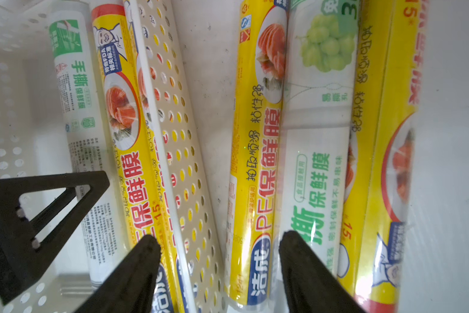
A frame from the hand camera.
**Suppose the white-green roll seen at (320, 110) and a cup placed at the exact middle of the image trade positions. Which way does the white-green roll seen at (320, 110) travel, right or left?**
left

**With columns numbered from the right edge, is the column shift that would bring the white-green roll seen at (320, 110) to the centre positive or negative?**
positive

